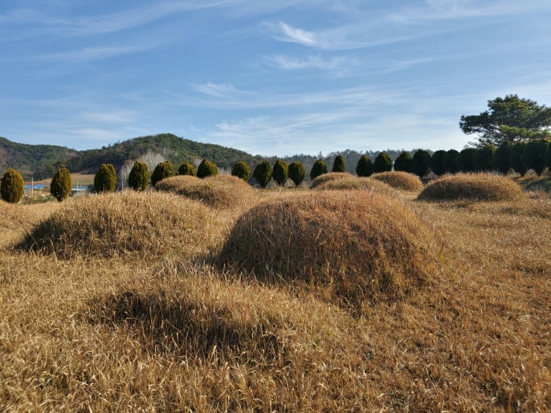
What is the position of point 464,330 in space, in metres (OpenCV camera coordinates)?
(1.86, 1.23, 3.57)

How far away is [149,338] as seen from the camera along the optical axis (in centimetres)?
331

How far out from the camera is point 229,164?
50.3 meters

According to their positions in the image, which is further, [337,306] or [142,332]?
[337,306]

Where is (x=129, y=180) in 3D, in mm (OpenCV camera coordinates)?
(-7426, -1321, 18375)

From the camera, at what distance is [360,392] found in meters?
2.64

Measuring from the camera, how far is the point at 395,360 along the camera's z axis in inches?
121

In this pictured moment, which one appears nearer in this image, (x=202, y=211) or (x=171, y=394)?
(x=171, y=394)

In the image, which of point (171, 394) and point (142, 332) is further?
point (142, 332)

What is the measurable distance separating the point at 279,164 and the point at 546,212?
1707 cm

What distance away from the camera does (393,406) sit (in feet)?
8.46

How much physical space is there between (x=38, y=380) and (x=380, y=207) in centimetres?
457

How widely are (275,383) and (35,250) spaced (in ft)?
17.7

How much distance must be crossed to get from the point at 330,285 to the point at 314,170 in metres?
22.8

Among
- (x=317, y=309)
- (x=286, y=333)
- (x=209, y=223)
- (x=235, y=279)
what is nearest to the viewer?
(x=286, y=333)

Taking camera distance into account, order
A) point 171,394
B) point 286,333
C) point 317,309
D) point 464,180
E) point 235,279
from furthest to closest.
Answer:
point 464,180
point 235,279
point 317,309
point 286,333
point 171,394

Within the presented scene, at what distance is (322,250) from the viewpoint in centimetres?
468

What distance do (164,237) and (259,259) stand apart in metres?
2.43

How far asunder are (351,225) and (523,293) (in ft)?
7.42

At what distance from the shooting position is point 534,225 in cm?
838

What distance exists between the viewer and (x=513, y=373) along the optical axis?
109 inches

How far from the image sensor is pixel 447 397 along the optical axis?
2.64 meters

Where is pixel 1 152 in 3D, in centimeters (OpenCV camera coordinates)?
(-4441, -882, 5866)
